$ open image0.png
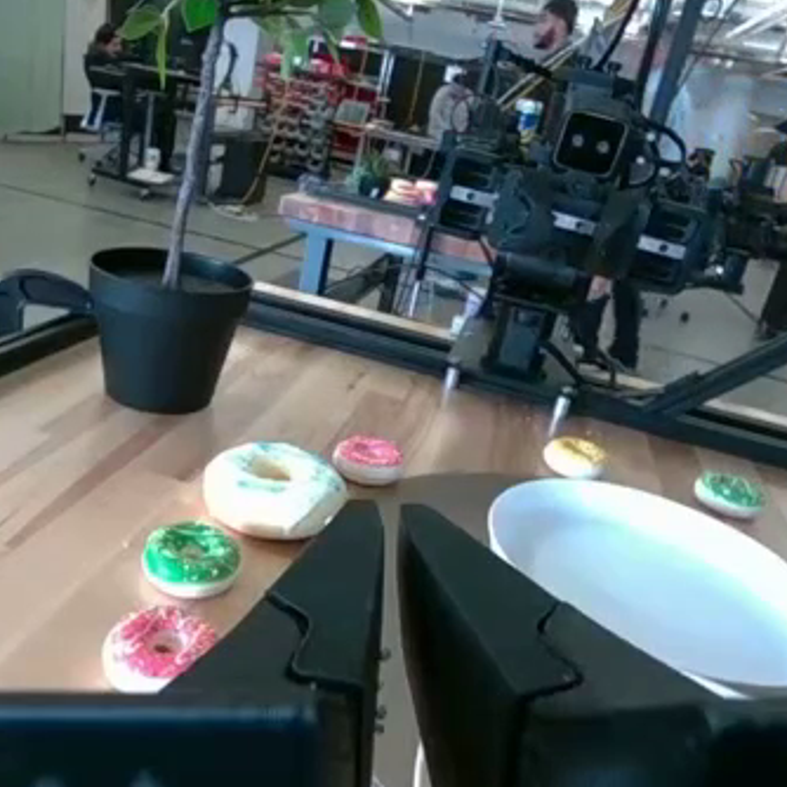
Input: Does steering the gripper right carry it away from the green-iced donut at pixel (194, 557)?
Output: yes
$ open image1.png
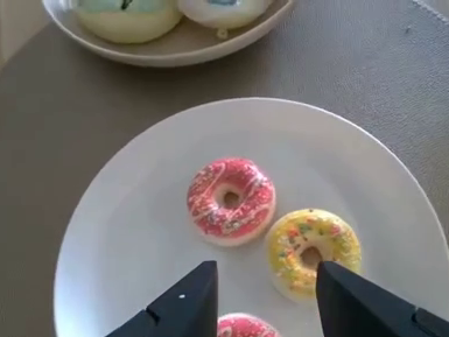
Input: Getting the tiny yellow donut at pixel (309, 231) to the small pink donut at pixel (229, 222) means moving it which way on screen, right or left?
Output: left
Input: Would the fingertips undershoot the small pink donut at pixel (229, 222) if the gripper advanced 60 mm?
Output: yes
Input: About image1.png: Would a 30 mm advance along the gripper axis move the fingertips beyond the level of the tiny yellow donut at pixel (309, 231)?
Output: no
